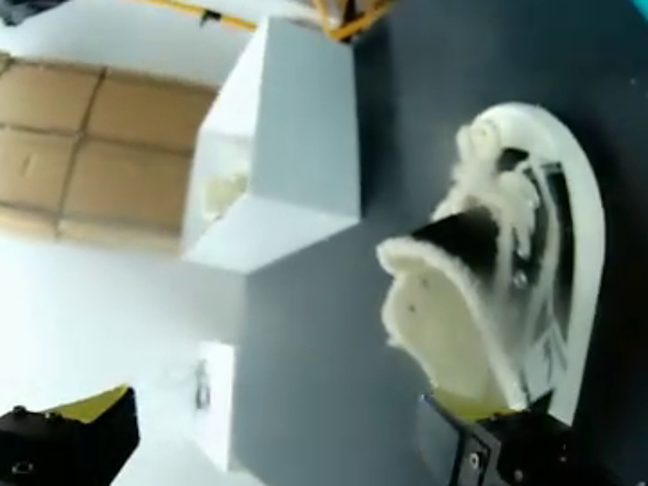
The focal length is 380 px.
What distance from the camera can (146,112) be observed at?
4.652ft

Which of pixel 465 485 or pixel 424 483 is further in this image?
pixel 424 483

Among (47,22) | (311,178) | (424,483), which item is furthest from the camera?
(47,22)

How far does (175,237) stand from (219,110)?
0.82m

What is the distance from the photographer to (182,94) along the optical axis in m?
1.51

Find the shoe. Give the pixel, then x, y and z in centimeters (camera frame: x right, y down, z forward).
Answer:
(503,286), at (8.6, 1.9, 16.7)

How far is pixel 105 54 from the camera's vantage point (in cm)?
148.3

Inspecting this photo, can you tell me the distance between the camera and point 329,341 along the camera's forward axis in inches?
18.10

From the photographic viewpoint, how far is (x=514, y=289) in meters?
0.17

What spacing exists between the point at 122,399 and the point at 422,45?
440 millimetres

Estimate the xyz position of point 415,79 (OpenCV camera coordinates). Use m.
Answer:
(0.107, -0.184, 0.397)

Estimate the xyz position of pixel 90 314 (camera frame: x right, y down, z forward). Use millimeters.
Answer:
(-911, 277, 1279)

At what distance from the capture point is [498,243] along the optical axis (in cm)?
17.7

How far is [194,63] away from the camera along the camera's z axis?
170.4 centimetres

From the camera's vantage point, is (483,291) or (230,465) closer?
(483,291)

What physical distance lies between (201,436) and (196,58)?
5.845 feet

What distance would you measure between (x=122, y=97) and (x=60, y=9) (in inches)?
33.03

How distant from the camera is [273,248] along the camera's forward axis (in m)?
0.57
